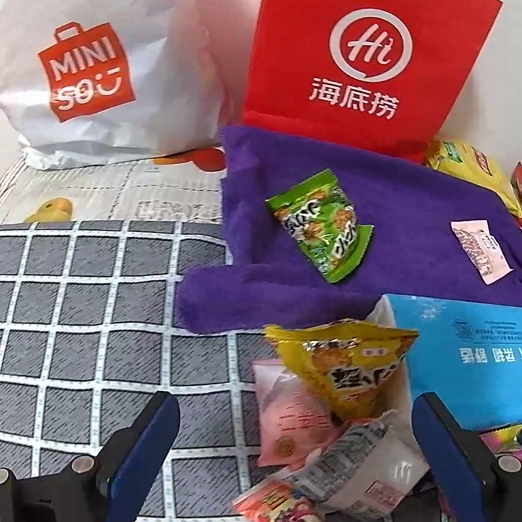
Which way does the white Miniso bag at column 100, row 66 travel if it's shoved inward, toward the photo's middle, left or right? Return JSON.
=> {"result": "right"}
To check whether a tray fits between them, you run a ruler from the pink packet at column 481, row 247 toward the yellow packet at column 347, row 359. Which way in the picture does it point, right or left? Return JSON.
=> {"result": "left"}
Starting at the green snack packet at column 314, row 211 in the picture, which horizontal direction leads away from the pink packet at column 481, row 247, left or right? Return JSON.
=> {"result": "left"}
To make 'the yellow packet at column 347, row 359 is ___ the camera than the pink packet at column 481, row 247' false, which would you put in the blank, closer to or farther from? Return JSON.
=> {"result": "farther from"}
